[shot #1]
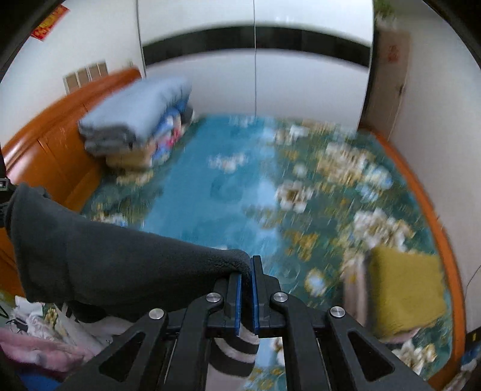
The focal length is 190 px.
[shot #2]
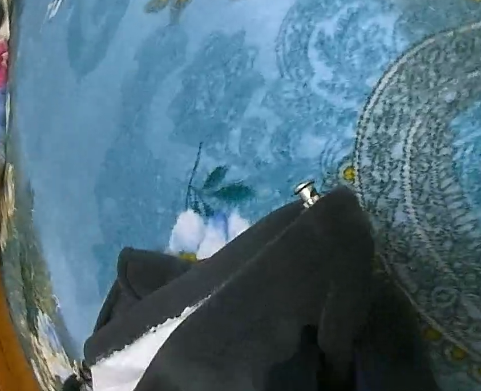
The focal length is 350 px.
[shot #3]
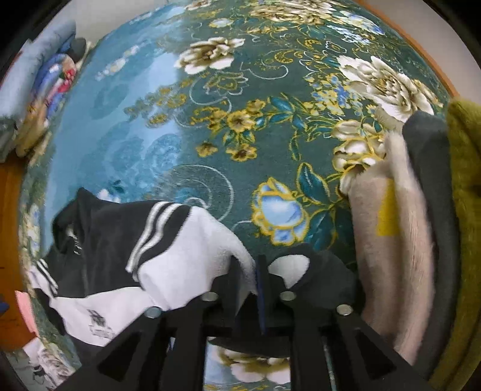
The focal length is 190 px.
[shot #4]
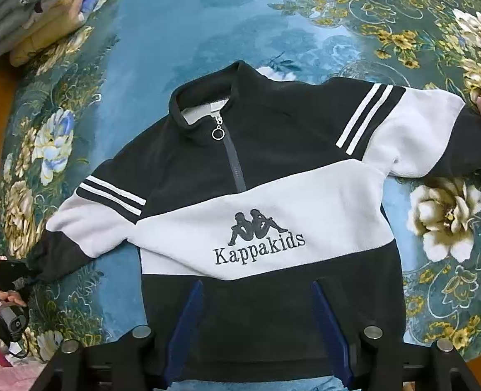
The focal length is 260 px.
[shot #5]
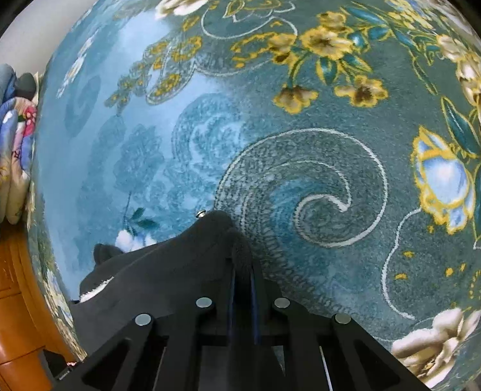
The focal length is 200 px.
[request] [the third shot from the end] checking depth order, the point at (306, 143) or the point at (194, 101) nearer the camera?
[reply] The point at (306, 143) is nearer.
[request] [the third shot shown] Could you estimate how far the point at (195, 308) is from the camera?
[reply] I'd say 68 millimetres.
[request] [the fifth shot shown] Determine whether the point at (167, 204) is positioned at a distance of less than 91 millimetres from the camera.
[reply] no
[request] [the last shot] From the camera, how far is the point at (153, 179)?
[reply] Somewhere near 169 millimetres.
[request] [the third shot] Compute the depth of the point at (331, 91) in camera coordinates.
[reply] 251 millimetres.
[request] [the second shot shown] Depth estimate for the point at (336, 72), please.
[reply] It's 161 millimetres away.
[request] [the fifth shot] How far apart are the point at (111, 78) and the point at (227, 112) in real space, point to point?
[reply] Around 196 millimetres.
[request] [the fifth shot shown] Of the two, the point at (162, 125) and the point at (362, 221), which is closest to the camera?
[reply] The point at (362, 221) is nearer.
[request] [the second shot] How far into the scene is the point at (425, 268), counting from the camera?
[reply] Depth: 138 millimetres.
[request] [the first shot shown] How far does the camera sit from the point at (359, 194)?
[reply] It's about 695 millimetres away.
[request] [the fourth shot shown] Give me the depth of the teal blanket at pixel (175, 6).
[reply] Close to 513 millimetres.
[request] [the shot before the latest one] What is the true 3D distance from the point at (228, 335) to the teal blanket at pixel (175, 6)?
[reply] 749 millimetres or so.
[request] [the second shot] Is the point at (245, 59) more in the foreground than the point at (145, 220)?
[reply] yes
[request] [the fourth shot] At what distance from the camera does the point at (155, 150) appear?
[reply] It's roughly 432 millimetres from the lens.
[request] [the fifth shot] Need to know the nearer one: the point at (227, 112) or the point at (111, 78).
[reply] The point at (227, 112) sits closer.
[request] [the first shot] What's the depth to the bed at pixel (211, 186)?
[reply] The depth is 758 millimetres.
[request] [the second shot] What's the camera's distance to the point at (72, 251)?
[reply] 373 millimetres from the camera.
